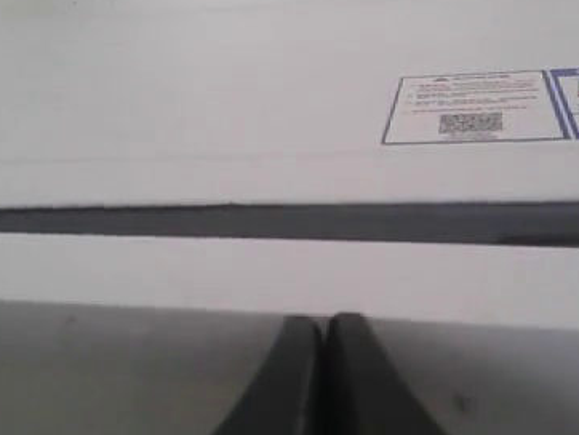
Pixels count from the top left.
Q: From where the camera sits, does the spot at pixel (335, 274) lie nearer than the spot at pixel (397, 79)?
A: yes
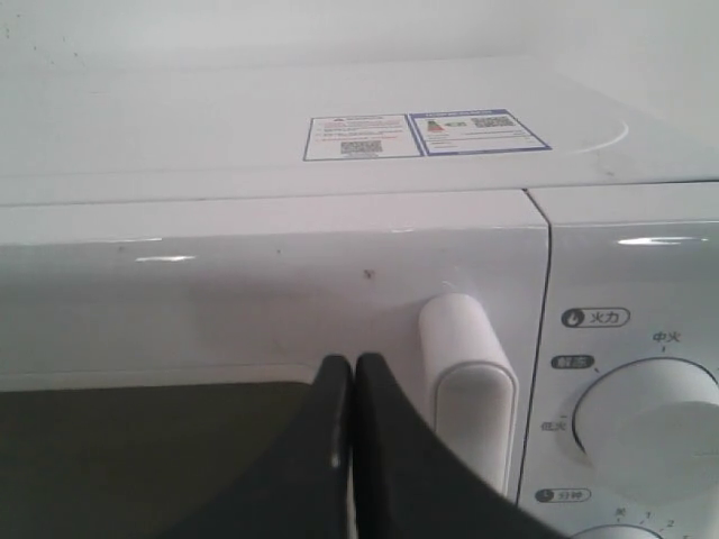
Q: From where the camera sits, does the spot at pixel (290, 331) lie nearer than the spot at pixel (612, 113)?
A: yes
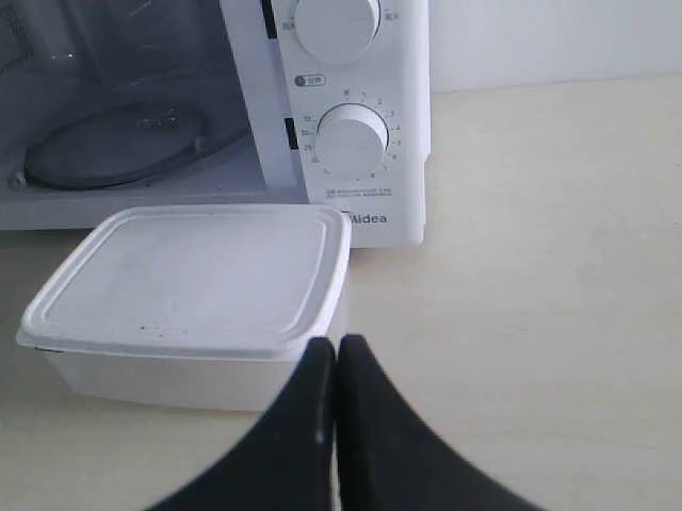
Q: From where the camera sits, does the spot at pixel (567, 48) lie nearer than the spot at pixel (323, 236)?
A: no
